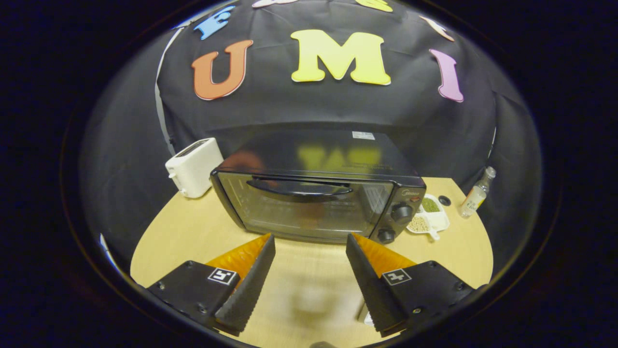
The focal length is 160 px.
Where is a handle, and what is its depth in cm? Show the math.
Pixel: (284, 190)
Endpoints: (254, 188), (341, 195)
Span in pixels = √((341 - 254)² + (195 - 188)²) = 87 px
Physical span ≈ 11.4 cm
Depth = focal length × physical span / span in pixels = 160 × 11.4 / 87 = 21.0 cm
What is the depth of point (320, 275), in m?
0.240
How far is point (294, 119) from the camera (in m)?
0.552
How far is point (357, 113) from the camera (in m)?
0.514
